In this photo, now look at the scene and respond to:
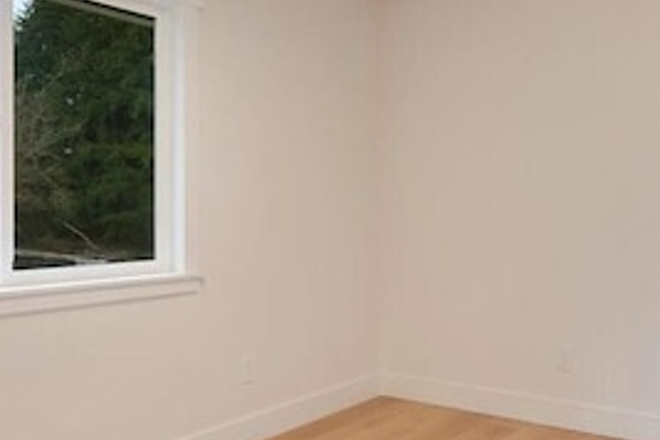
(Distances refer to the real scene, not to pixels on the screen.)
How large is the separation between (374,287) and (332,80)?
4.33 ft

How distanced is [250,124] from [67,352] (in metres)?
1.42

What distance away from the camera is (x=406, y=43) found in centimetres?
449

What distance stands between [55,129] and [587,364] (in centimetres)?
284

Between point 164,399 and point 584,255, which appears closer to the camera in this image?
point 164,399

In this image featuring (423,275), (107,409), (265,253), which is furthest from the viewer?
(423,275)

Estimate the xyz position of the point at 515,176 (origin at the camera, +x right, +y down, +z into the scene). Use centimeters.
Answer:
(105, -24, 407)

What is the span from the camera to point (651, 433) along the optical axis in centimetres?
361

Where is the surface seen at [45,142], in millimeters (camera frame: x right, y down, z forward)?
(-1123, -310, 2945)

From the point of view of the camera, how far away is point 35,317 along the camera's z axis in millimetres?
2791

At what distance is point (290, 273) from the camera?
3.95 m

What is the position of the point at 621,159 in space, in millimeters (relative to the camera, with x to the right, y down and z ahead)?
(1512, -313, 3703)

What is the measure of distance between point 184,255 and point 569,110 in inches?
84.9

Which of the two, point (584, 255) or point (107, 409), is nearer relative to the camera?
point (107, 409)

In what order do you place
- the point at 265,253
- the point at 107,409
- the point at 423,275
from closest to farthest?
the point at 107,409, the point at 265,253, the point at 423,275

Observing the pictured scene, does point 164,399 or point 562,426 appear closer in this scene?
point 164,399

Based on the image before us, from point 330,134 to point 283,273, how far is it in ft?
2.86

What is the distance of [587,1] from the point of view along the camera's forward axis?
3.80 metres

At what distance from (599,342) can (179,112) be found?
242 cm

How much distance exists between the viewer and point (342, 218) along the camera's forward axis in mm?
4325

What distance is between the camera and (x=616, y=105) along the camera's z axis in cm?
372

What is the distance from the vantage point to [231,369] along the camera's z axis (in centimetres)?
358

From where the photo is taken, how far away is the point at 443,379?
4.37 m
